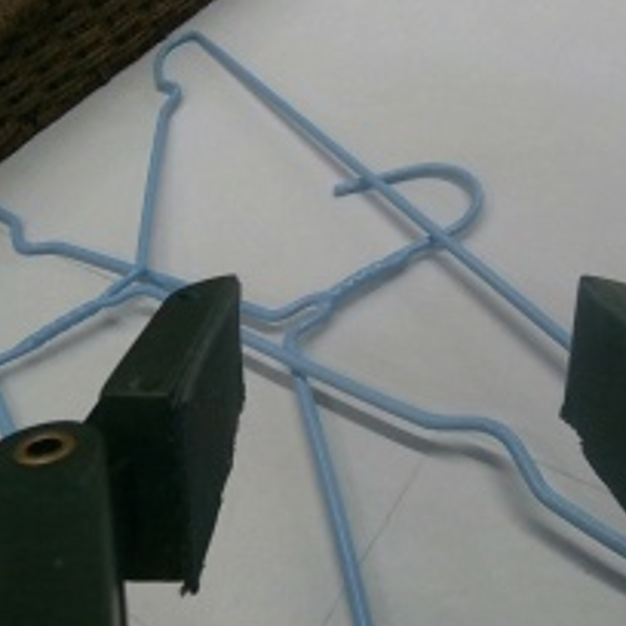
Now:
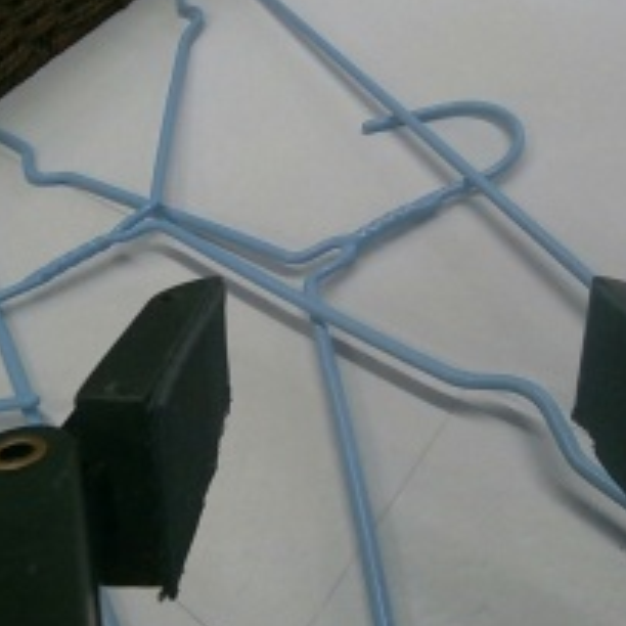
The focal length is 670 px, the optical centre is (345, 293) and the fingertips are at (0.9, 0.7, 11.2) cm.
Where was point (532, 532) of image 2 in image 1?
[504, 562]
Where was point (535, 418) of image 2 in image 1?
[504, 456]
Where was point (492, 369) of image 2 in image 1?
[463, 411]
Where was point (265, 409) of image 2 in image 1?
[251, 459]
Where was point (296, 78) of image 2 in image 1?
[269, 146]
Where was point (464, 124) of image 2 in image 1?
[428, 185]
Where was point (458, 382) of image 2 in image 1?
[432, 424]
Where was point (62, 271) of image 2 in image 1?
[54, 336]
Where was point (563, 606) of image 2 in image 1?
out of view
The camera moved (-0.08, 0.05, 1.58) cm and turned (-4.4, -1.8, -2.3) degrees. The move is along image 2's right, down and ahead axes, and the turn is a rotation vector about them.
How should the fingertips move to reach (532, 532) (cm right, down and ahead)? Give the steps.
In image 1: (504, 562)
Lens distortion: small
With the camera's turn undone = (504, 562) rotated by (4.4, 1.8, 2.3) degrees = (512, 512)
Shift in x = 512 - 532 = -20 px
Pixels from centre = 512 - 345 = 167 px
Depth = (focal length × move right - pixels from centre × move ahead) / shift = (670 × (-0.08) - 167 × 1.58) / (-20) = (-53.6 - 263.86) / (-20) = -317.46 / (-20) = 15.9 cm
Right of the camera = (x - centre x) × depth / focal length = (532 - 345) × 15.9 / 670 = 4.4 cm
Down from the camera = (y - centre y) × depth / focal length = (532 - 293) × 15.9 / 670 = 5.7 cm
From the fingertips = (right, down, depth) - fingertips = (4.4, 5.7, 15.9) - (0.9, 0.7, 11.2) = (3.5, 5.0, 4.7) cm
Would closing now pinch that exact spot? no
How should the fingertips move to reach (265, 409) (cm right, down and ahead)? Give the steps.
In image 1: (251, 459)
Lens distortion: small
With the camera's turn undone = (251, 459) rotated by (4.4, 1.8, 2.3) degrees = (268, 401)
Shift in y = 401 - 409 = -8 px, too small to triangulate
Depth ≈ 19.8 cm
Right of the camera = (x - centre x) × depth / focal length = (265 - 345) × 19.8 / 670 = -2.4 cm
Down from the camera = (y - centre y) × depth / focal length = (409 - 293) × 19.8 / 670 = 3.4 cm
From the fingertips = (right, down, depth) - fingertips = (-2.4, 3.4, 19.8) - (0.9, 0.7, 11.2) = (-3.3, 2.7, 8.6) cm
Would closing now pinch that exact spot? no
